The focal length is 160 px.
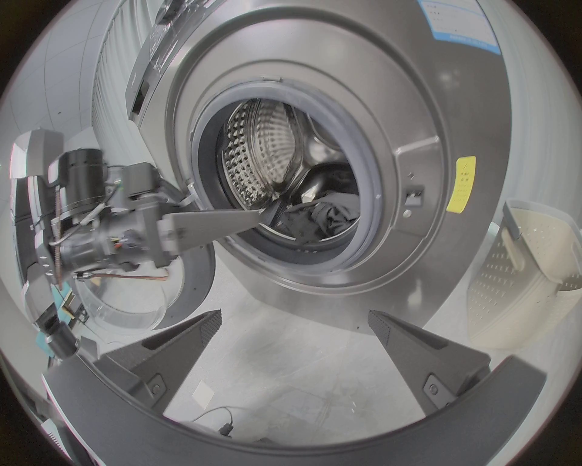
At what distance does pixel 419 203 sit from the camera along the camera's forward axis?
130 millimetres

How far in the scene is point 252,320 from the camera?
580 mm

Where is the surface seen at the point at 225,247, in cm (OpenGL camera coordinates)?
(-17.5, -3.9, -40.3)

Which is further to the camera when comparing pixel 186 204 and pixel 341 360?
pixel 341 360

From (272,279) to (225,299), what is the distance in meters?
0.47

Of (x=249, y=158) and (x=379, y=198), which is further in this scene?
(x=249, y=158)

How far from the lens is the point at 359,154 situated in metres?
0.13

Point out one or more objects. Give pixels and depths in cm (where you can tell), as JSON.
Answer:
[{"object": "open door", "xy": [187, 284], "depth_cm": 34.3}, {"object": "basket", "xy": [527, 272]}]

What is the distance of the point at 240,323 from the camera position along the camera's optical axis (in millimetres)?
580

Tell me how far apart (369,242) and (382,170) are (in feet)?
0.31

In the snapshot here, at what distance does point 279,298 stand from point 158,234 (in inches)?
17.64

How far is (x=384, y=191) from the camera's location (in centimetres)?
14.2

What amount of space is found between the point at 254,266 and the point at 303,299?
157 mm

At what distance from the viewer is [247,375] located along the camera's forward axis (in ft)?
1.33

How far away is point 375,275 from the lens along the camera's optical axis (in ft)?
0.74

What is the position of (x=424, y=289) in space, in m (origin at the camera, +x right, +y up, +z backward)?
(0.206, -0.088, -0.190)

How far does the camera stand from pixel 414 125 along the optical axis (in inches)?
3.60

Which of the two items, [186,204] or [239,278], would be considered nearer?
[186,204]
